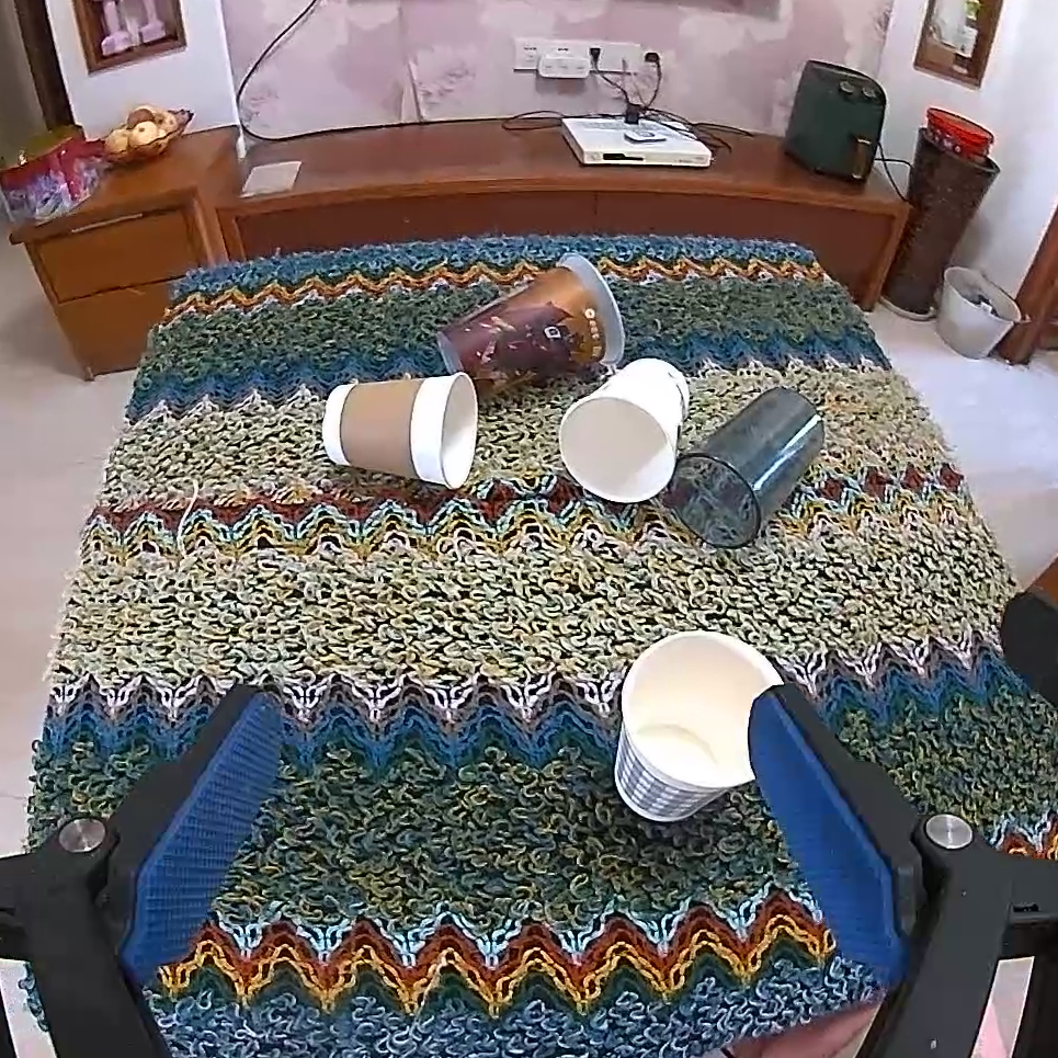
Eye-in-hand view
**how long the brown-sleeved cup @ (x=405, y=425) is?
A. 69 millimeters
B. 150 millimeters
C. 220 millimeters
D. 102 millimeters**
D

**Tell me if the brown-sleeved cup @ (x=405, y=425) is wider than 100 millimeters.
A. Yes
B. No**
B

**between the brown-sleeved cup @ (x=405, y=425) and the white striped paper cup @ (x=691, y=687) which is further from camera
A. the white striped paper cup
B. the brown-sleeved cup**
B

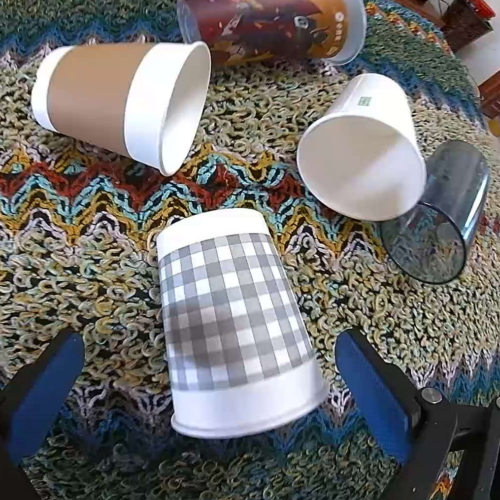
**Tell me if the gingham cup @ (x=243, y=368) is wider than 120 millimeters.
A. No
B. Yes**
A

**between the gingham cup @ (x=243, y=368) and the knitted cover @ (x=13, y=232) which is further from camera
A. the gingham cup
B. the knitted cover**
B

